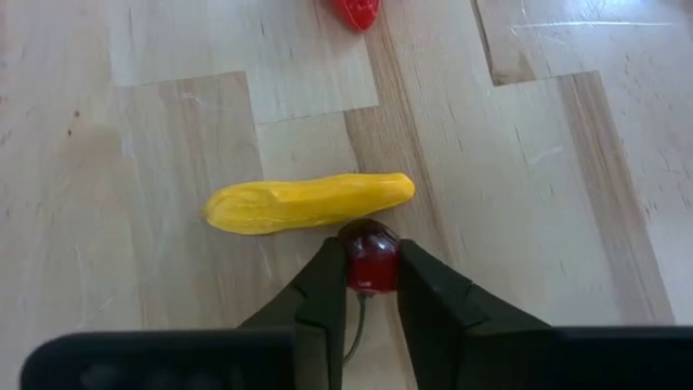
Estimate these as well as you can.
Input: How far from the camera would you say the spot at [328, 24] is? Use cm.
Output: Roughly 12.7cm.
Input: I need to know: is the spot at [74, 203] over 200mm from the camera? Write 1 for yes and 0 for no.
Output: 0
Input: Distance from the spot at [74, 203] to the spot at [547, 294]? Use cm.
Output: Roughly 15.9cm.
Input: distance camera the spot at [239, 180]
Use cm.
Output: Roughly 11.6cm.
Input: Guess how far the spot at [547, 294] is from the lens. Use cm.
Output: Roughly 12.0cm.
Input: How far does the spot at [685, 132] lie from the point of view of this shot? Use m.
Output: Roughly 0.133m.
